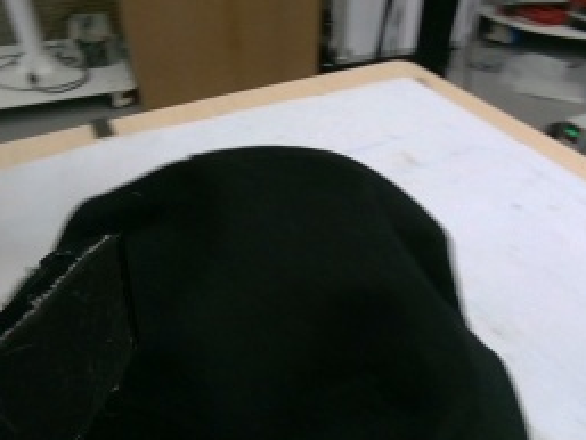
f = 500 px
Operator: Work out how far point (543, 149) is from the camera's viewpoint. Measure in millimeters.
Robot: It's 488 mm away.
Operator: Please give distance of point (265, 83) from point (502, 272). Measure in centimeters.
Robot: Straight line: 185.2 cm.
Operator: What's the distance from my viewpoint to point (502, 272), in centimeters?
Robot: Roughly 35.0 cm from the viewpoint.
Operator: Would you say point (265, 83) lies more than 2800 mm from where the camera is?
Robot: nope
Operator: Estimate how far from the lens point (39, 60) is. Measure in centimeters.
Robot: I'd say 199.4 cm.
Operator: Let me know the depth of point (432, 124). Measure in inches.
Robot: Close to 21.2 in.
